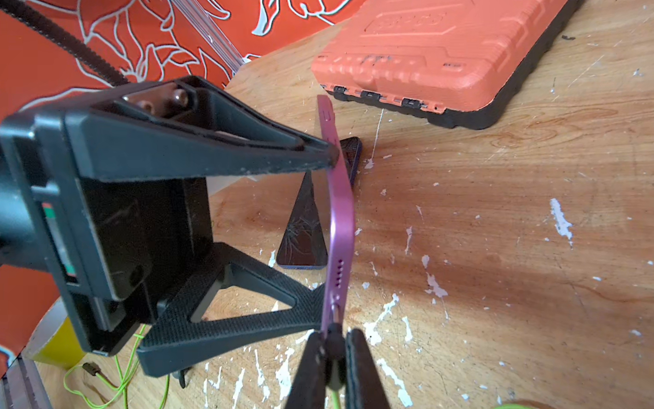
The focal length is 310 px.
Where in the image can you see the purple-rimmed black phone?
[344, 199]

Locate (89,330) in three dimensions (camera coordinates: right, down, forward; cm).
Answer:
(-10.4, 5.0, 14.5)

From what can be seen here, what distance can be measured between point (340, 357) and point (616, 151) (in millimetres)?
224

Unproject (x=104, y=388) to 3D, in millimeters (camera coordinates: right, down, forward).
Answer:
(-253, 193, 383)

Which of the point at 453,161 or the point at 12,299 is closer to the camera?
the point at 453,161

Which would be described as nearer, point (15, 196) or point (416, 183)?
point (15, 196)

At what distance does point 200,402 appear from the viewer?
291 mm

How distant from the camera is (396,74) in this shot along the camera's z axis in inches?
11.18

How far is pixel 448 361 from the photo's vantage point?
0.19 meters

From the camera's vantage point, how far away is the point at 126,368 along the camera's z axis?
14.85 inches

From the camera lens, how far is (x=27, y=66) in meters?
0.56

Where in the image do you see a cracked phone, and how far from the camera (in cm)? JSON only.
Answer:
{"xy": [304, 232], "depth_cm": 32.3}

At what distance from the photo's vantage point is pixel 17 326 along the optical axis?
1.919ft

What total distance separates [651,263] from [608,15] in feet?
0.71

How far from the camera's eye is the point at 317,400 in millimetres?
73

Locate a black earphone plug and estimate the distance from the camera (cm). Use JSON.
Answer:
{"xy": [334, 350], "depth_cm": 9.5}

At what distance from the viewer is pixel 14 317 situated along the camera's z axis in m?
0.58

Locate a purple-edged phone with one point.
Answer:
(338, 228)

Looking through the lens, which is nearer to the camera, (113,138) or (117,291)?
(113,138)

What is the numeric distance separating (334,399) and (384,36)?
0.33 metres

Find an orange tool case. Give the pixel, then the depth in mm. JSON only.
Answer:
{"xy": [455, 32], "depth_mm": 266}

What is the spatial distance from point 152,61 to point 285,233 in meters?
0.62
